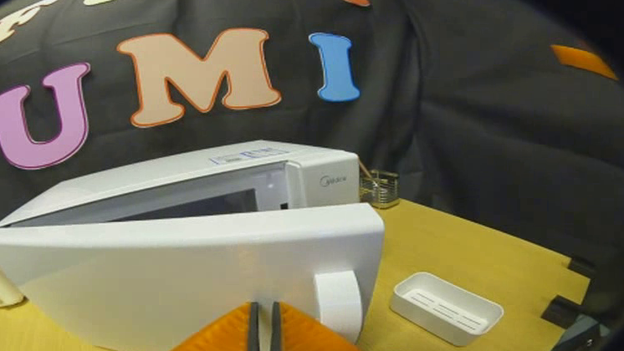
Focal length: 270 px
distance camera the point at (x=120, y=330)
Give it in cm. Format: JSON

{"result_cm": 13.5}

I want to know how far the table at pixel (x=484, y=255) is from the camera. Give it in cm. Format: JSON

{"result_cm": 39.3}

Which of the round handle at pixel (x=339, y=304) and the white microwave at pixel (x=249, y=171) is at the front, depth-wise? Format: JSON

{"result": "round handle"}

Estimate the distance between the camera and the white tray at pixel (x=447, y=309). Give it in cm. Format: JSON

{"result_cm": 27.6}

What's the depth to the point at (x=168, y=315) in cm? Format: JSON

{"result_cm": 12.8}

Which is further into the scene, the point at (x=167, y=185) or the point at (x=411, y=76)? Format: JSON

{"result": "point at (x=411, y=76)"}

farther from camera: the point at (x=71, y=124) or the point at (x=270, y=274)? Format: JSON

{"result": "point at (x=71, y=124)"}

